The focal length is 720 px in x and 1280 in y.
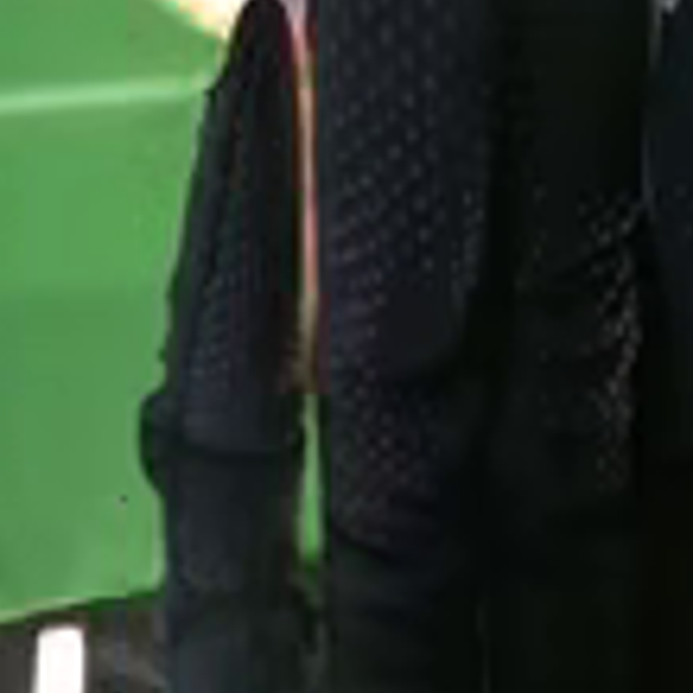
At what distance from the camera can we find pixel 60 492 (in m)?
1.670

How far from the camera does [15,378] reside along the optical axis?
5.181 ft

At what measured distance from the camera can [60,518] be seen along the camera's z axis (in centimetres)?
168.3

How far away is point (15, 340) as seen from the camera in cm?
156.4

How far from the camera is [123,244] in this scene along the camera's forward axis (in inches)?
63.15

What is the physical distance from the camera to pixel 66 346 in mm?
1604

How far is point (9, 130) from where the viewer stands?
1477 mm
